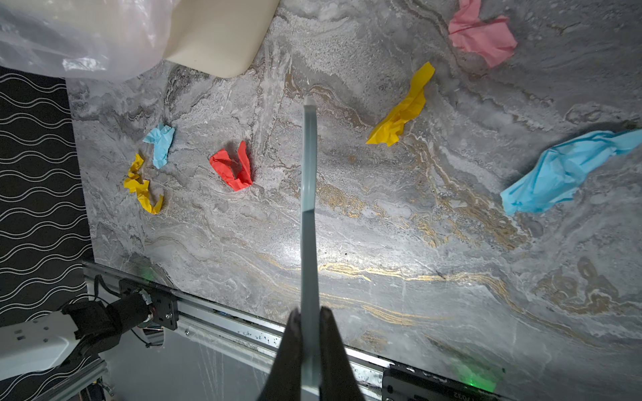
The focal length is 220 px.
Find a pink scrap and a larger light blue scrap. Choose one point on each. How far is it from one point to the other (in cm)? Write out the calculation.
Pink scrap: pixel (480, 34), depth ≈ 19.5 cm
Larger light blue scrap: pixel (562, 169), depth ≈ 18.4 cm
Difference across the image ≈ 12.6 cm
Depth difference = 19.5 - 18.4 = 1.1 cm
Total distance = √(difference across the image² + depth difference²) = √(12.6² + 1.1²) = 12.6 cm
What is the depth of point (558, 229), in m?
0.203
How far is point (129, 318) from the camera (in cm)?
45.0
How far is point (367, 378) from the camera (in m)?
0.301
